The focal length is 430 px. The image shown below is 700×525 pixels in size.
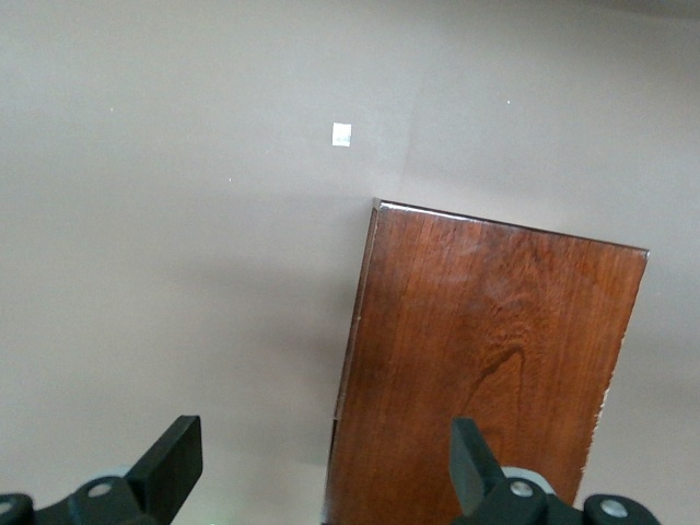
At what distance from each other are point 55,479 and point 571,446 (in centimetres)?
74.7

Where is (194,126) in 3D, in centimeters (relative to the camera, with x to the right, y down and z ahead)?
(-21.6, -19.1, 57.2)

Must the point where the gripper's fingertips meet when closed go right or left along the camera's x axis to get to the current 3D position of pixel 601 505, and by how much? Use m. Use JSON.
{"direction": "right", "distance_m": 0.067}

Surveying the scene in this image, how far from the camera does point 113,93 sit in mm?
566

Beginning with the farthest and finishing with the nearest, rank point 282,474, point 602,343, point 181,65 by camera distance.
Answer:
1. point 282,474
2. point 181,65
3. point 602,343

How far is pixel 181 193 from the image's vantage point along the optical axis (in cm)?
58.8

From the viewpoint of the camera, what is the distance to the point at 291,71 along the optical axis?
56.0 centimetres

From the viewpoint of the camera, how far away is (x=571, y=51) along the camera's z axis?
0.557m

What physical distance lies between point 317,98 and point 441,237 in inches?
11.65

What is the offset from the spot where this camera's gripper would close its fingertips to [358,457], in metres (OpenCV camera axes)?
(0.015, 0.130, 0.262)

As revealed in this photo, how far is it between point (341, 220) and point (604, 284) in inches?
13.04

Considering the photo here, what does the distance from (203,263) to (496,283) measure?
405 millimetres

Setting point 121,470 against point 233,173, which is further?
point 121,470

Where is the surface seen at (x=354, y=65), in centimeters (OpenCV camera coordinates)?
(0.2, -26.8, 55.9)

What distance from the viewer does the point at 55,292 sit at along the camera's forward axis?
0.613 m

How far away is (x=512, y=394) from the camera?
1.365 ft

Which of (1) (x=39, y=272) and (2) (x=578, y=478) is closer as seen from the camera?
(2) (x=578, y=478)

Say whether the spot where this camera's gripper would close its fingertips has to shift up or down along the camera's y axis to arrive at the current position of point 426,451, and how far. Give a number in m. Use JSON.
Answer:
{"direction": "down", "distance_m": 0.124}

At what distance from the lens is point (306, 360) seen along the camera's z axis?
0.629 m

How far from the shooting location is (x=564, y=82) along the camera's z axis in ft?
1.848

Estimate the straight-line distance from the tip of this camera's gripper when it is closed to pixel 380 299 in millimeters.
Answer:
239

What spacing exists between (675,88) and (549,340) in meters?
0.426

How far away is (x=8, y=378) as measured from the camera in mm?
634

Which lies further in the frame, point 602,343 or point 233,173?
point 233,173

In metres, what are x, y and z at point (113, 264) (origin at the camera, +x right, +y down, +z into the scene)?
(-0.345, -0.004, 0.605)

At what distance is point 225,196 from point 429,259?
329mm

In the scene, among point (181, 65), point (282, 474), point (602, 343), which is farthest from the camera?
point (282, 474)
